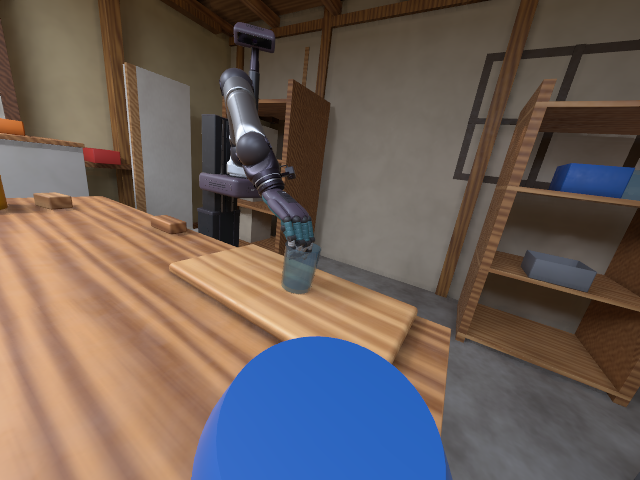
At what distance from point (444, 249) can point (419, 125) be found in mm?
1343

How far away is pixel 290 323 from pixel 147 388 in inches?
7.84

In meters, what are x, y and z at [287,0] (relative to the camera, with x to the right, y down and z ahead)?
(-0.379, -2.794, 2.796)

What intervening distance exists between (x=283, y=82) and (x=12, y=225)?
330.4 centimetres

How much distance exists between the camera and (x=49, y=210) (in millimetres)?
908

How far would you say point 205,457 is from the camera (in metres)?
0.10

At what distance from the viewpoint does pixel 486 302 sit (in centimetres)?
249.1

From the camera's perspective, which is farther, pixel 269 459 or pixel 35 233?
pixel 35 233

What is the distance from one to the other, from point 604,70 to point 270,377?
10.113 ft

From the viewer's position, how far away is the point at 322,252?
3.41 m

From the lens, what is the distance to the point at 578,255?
2076 millimetres

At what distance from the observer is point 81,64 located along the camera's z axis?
2368 millimetres

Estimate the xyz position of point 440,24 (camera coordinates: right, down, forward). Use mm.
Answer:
(1144, -2045, 2275)

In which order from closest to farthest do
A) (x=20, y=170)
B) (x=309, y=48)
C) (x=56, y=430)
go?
(x=56, y=430) < (x=20, y=170) < (x=309, y=48)

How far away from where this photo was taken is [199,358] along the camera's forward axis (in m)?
0.34

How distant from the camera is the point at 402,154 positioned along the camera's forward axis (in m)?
2.65

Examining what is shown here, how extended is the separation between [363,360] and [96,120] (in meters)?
3.67

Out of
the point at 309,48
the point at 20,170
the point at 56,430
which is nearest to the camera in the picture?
the point at 56,430

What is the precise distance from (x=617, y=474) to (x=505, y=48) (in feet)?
9.58

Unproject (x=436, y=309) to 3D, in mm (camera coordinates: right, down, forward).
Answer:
(1153, 688, 2371)

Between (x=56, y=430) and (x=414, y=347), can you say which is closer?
(x=56, y=430)

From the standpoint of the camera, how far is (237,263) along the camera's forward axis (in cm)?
60.7

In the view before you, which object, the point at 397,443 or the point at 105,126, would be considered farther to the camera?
the point at 105,126
